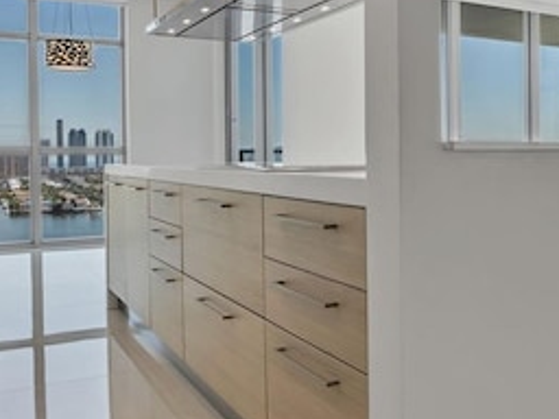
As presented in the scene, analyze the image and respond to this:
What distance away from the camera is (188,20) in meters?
3.72

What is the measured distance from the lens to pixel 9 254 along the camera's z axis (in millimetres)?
7494

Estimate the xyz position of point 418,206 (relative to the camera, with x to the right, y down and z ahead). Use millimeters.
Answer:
(265, -7, 1277)

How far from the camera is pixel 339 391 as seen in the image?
159 centimetres

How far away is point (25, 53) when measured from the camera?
787 cm

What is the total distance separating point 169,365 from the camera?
3.20 m

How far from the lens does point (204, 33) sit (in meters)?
4.08

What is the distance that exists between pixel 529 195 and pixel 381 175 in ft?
1.12

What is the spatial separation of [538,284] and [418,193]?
0.38m

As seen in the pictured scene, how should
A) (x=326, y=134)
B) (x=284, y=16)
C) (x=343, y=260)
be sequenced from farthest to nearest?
(x=326, y=134) → (x=284, y=16) → (x=343, y=260)

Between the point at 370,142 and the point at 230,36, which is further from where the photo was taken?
the point at 230,36

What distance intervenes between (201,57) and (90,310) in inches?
180

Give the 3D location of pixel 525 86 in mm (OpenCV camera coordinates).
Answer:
(2886, -1448, 7638)

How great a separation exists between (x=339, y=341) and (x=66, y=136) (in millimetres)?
7003

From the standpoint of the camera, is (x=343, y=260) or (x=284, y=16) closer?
(x=343, y=260)

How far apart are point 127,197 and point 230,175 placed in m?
1.63

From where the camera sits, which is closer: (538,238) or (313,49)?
(538,238)

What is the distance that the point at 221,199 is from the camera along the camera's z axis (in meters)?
2.31

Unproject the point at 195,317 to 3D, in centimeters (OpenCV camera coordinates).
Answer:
(-29, 39, 265)

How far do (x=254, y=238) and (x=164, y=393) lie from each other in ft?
3.56

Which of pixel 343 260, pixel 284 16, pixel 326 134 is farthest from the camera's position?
pixel 326 134

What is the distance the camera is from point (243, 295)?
2.15 metres

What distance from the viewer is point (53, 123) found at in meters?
8.00
